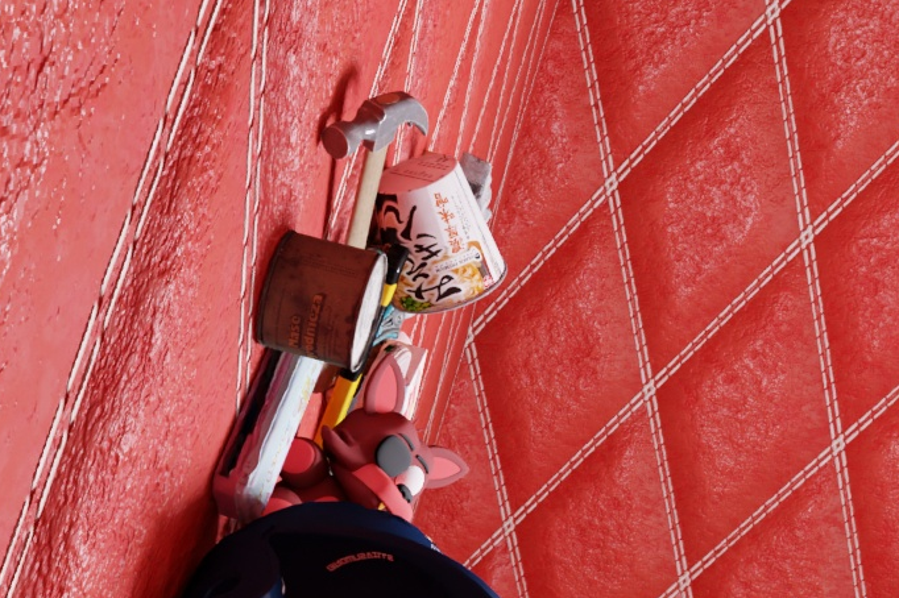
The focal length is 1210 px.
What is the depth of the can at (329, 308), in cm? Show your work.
Edges: (332, 241), (303, 357)
Actual size ≈ 8.8 cm
Apparent size = sqrt((332 - 303)^2 + (357 - 241)^2) = 120 px
Distance from the camera = focal length * actual size / apparent size = 1210 * 8.8 / 120 = 88.7 cm
